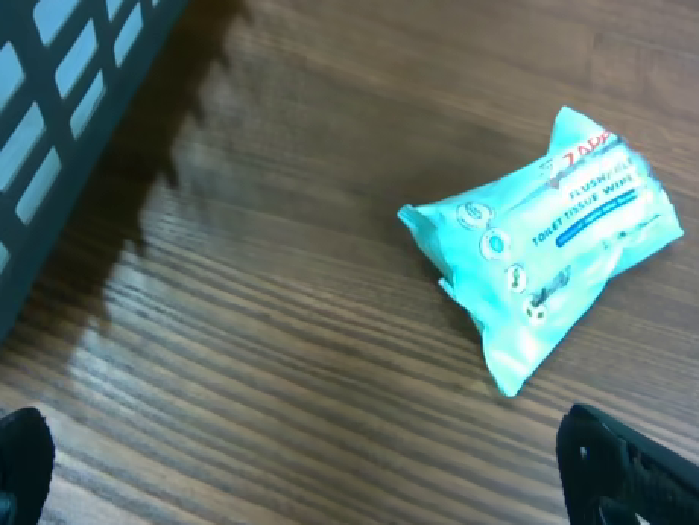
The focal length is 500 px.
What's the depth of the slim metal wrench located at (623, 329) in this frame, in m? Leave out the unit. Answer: not in frame
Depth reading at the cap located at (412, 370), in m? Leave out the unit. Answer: not in the image
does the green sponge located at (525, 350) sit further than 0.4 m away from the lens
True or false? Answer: no green sponge visible
